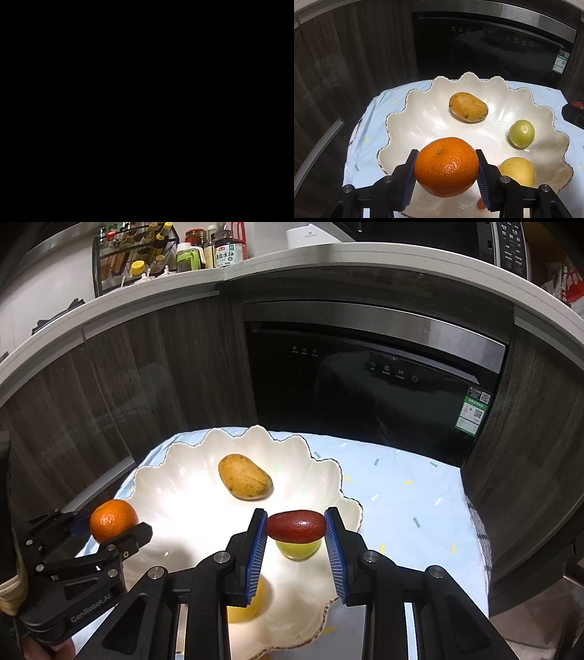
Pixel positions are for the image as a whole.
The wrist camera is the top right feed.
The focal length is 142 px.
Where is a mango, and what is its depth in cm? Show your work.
Pixel: (468, 106)
Opposite edges: (450, 98), (484, 118)
Size in pixels = √((484 - 450)² + (118 - 98)²) = 39 px
Real size ≈ 7.3 cm
Depth = focal length · real size / size in pixels = 142 · 7.3 / 39 = 26.6 cm
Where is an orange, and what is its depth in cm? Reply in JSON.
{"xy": [446, 166], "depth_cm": 8.2}
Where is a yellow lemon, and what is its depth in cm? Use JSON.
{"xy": [518, 171], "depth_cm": 14.8}
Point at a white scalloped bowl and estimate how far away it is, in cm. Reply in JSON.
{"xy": [424, 117], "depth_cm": 24.2}
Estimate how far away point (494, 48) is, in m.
0.416
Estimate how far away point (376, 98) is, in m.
0.322
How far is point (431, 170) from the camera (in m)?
0.081
